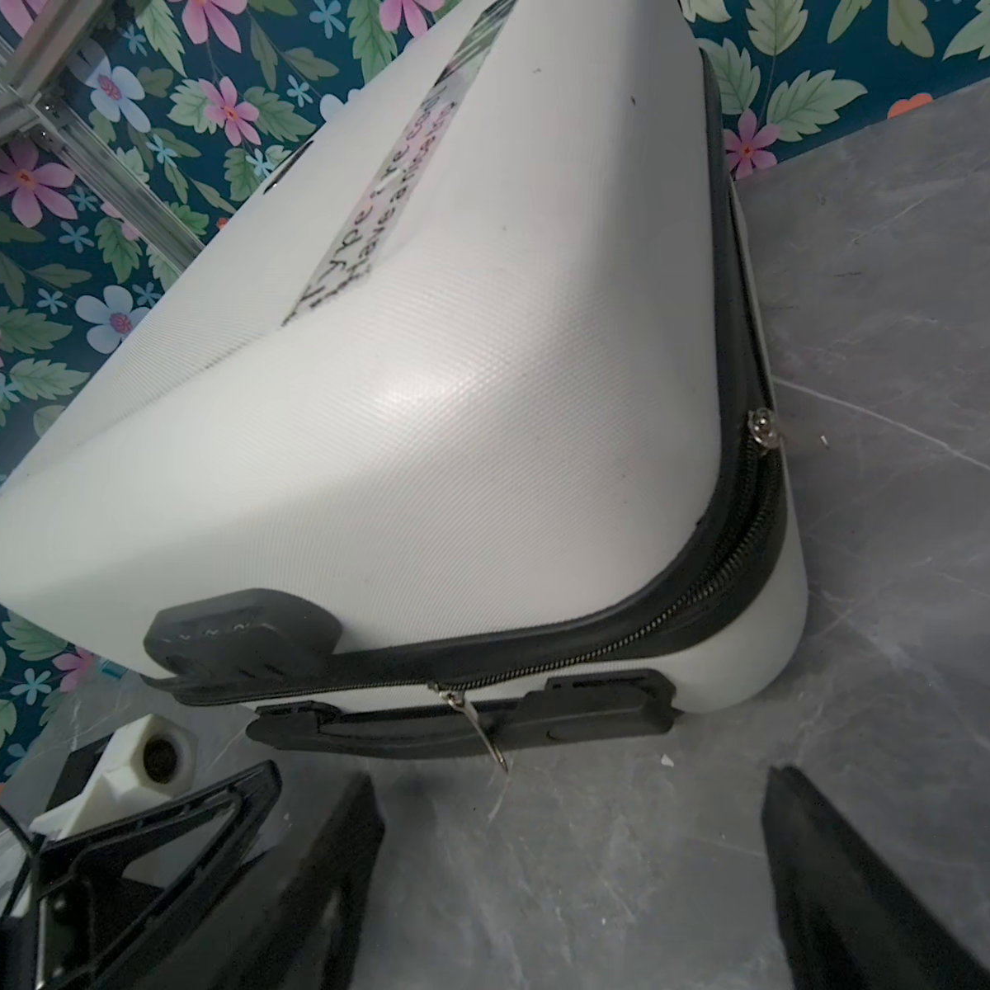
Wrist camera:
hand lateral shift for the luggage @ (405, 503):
Left: 3.5 centimetres
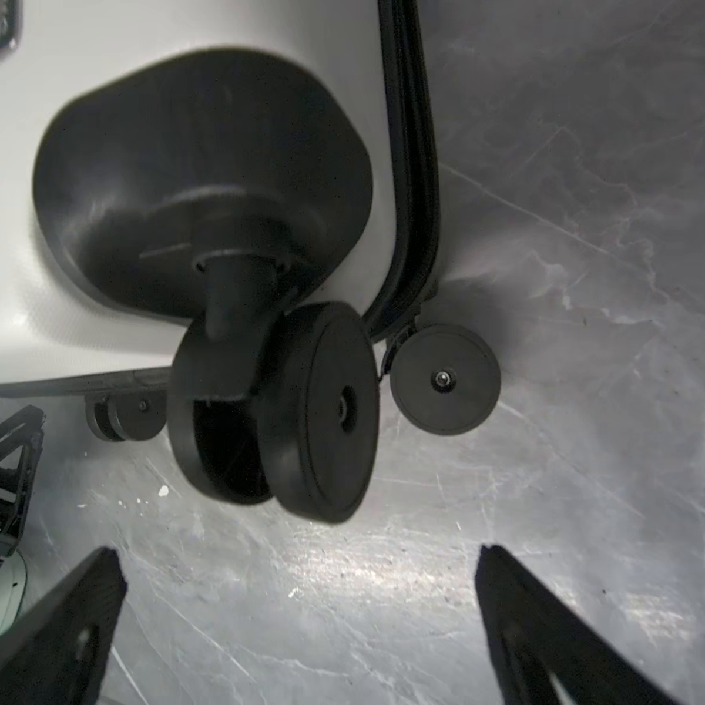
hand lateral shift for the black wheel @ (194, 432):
Left: 2.5 centimetres
